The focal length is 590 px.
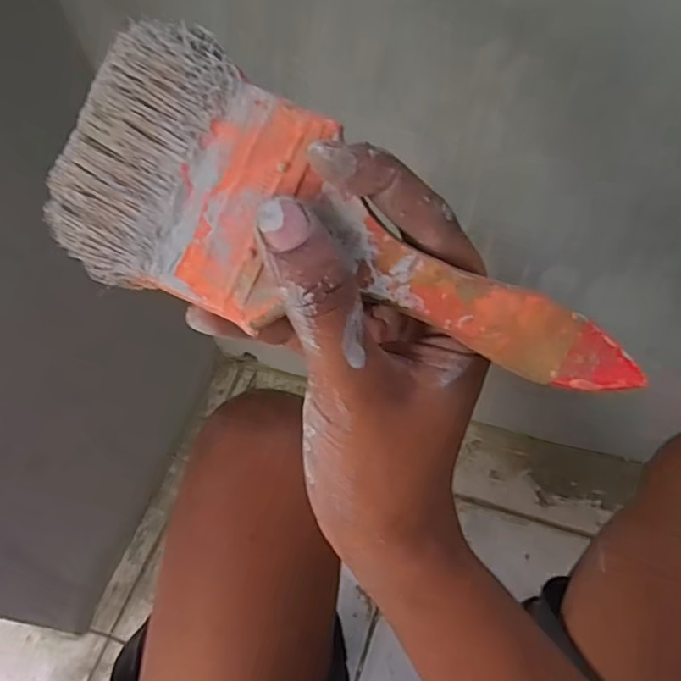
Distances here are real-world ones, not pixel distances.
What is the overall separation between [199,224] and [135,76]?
0.150 ft

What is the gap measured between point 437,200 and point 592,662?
32.1 cm

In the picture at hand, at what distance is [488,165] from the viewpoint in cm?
47.4

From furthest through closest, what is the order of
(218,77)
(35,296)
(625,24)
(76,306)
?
1. (76,306)
2. (35,296)
3. (625,24)
4. (218,77)

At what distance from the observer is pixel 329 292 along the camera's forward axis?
164 millimetres

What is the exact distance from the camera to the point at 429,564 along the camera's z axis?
0.201 meters

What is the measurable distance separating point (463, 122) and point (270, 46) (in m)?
0.155

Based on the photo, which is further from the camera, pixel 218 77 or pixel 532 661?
pixel 532 661

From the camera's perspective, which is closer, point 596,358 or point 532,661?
point 596,358

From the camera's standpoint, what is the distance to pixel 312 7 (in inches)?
16.66

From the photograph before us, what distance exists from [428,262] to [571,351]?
0.169ft

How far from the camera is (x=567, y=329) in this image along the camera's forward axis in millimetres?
181

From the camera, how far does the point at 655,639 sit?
33.7cm

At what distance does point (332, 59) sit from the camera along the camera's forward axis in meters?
0.439

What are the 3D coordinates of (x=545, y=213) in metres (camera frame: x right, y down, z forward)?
(0.176, -0.109, 0.507)

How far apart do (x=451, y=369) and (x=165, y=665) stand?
26.9 centimetres

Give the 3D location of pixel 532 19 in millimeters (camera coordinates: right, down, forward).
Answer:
(126, -210, 389)

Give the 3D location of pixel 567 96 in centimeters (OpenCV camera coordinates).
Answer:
(16.3, -17.5, 42.4)

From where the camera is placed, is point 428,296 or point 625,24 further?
point 625,24

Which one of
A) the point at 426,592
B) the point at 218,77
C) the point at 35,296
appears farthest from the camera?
the point at 35,296

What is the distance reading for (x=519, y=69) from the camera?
41.4 centimetres

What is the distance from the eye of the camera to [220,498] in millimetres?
347

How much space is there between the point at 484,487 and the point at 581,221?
0.413 metres
